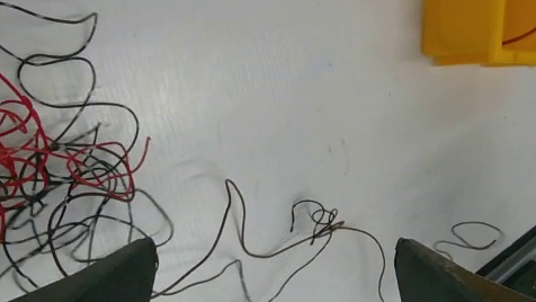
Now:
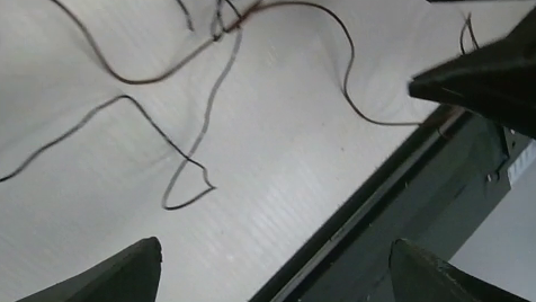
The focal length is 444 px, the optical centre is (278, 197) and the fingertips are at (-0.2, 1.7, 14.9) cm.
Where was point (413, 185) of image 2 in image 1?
out of view
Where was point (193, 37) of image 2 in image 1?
[292, 237]
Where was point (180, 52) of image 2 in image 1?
[282, 244]
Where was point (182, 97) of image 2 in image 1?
[271, 271]
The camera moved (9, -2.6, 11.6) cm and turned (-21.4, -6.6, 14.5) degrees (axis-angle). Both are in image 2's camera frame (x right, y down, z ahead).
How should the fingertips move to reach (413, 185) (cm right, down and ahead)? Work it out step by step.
In image 1: out of view, so can't triangulate
Depth ≈ 38.8 cm
Right of the camera = (x − centre x) × depth / focal length = (413 − 278) × 38.8 / 444 = 11.8 cm
Down from the camera = (y − centre y) × depth / focal length = (185 − 197) × 38.8 / 444 = -1.0 cm
Offset = (right, down, depth) − fingertips = (11.8, -1.0, 38.8) − (-0.2, 1.7, 14.9) = (12.0, -2.7, 23.9) cm
If I closed now, would that point be between the fingertips? no
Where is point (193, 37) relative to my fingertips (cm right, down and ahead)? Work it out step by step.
In image 1: (292, 237)
Lens distortion: small
Without the rotation = (292, 237) rotated by (21.4, 6.6, -14.5) degrees = (333, 57)
Parallax in x = 333 − 193 = 140 px
Pixels from centre = 333 − 278 = 55 px
Depth = (focal length × move right − pixels from centre × move ahead) / parallax = (444 × 9 − 55 × 11.6) / 140 = (3996 − 638) / 140 = 3358 / 140 = 24.0 cm
Right of the camera = (x − centre x) × depth / focal length = (193 − 278) × 24.0 / 444 = -4.6 cm
Down from the camera = (y − centre y) × depth / focal length = (37 − 197) × 24.0 / 444 = -8.6 cm
Offset = (right, down, depth) − fingertips = (-4.6, -8.6, 24.0) − (-0.2, 1.7, 14.9) = (-4.4, -10.3, 9.1) cm
If I closed now, would that point be between the fingertips? no
